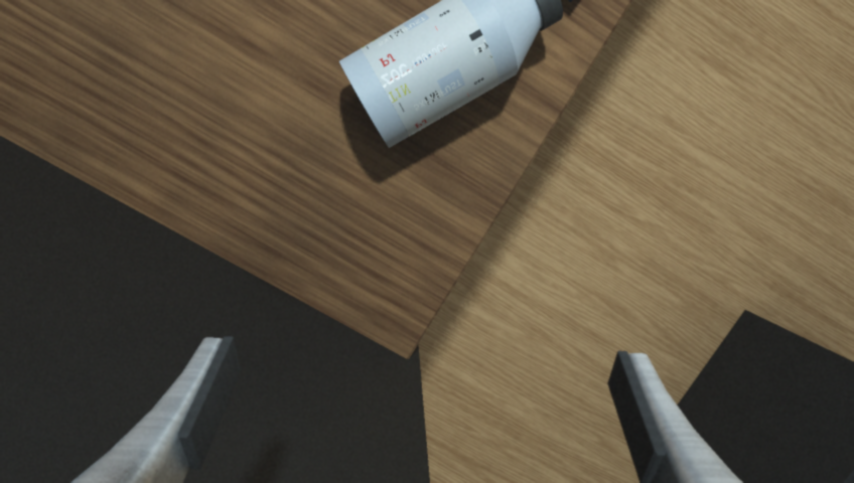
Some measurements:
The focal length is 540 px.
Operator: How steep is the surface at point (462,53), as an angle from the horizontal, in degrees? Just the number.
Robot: 10
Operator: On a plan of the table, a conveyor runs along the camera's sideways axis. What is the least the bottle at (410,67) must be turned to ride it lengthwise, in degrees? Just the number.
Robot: 30
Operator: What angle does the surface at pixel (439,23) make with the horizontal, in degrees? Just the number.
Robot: 32
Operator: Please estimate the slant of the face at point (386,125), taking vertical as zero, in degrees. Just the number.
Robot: 53
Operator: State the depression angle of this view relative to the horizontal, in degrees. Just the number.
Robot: 79
